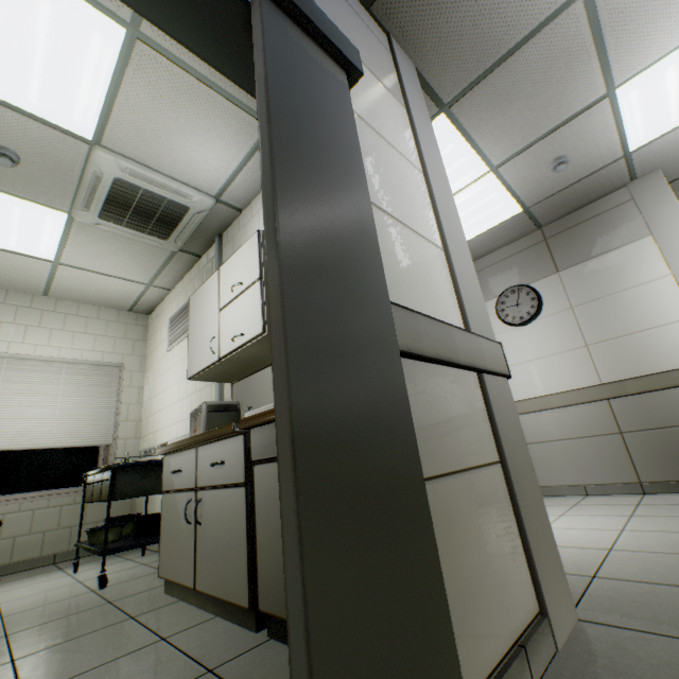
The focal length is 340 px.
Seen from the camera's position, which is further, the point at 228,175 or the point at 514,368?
the point at 514,368

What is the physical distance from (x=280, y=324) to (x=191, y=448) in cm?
194

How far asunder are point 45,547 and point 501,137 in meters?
6.49

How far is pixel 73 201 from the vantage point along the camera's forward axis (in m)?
3.22

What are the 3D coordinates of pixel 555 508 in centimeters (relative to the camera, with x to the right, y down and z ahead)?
(212, 166, 333)

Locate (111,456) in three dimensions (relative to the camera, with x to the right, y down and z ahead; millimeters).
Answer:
(-3061, 1577, 4566)

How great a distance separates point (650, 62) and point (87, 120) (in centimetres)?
433

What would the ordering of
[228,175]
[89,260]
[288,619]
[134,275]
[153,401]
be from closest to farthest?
[288,619]
[228,175]
[89,260]
[134,275]
[153,401]

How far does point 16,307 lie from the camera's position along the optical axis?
4.40 meters

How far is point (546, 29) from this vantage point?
2.33 meters

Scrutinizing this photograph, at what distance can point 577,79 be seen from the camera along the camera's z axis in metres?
2.69

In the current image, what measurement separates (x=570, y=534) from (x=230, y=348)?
278cm

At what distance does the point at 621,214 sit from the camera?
156 inches

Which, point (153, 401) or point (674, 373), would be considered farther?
point (153, 401)

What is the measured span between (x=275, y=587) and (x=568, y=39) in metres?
3.84

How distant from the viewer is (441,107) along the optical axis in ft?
9.16

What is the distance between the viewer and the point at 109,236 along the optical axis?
3697 millimetres

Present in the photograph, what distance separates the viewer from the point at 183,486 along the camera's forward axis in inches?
89.0

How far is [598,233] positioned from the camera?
4094 mm

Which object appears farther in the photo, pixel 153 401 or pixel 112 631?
pixel 153 401

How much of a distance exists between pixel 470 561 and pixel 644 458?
3.77 m

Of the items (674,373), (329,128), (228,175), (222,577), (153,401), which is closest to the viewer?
(329,128)

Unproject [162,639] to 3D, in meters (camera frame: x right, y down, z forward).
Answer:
(-0.84, 1.43, 1.62)
